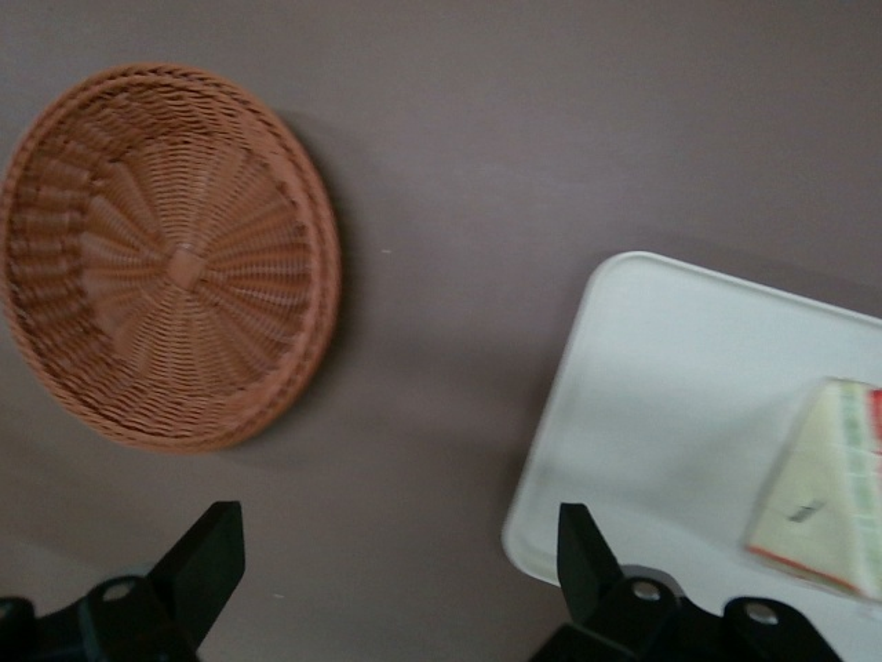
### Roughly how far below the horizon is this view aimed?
77°

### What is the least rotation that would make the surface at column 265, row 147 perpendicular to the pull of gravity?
52°

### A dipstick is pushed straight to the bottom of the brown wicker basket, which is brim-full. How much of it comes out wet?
4.4 centimetres

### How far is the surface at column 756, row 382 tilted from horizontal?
2°

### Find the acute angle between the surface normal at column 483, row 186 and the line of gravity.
0°

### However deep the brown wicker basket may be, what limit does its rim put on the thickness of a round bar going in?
27.3 centimetres

